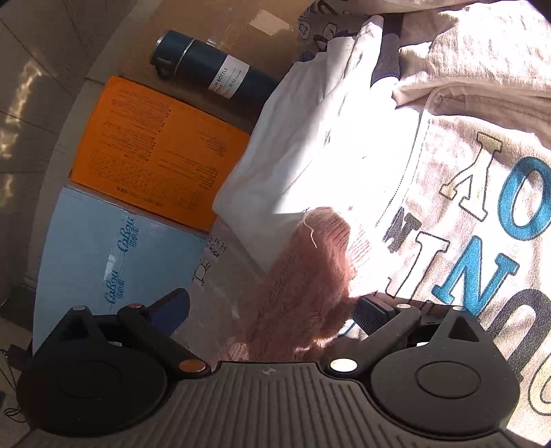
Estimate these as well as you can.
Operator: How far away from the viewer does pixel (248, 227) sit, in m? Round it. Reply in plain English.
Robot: Looking through the camera, pixel (248, 227) is about 0.24 metres away.
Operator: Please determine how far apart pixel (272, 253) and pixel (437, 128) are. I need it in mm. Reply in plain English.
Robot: The Euclidean distance from pixel (272, 253) to pixel (437, 128) measures 158 millimetres.
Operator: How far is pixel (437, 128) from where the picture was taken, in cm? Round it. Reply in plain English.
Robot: The camera is separated from pixel (437, 128) by 12 centimetres.
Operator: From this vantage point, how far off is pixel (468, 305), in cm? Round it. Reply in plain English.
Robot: From where the picture was taken, pixel (468, 305) is about 8 centimetres away.
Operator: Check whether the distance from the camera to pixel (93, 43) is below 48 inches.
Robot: No
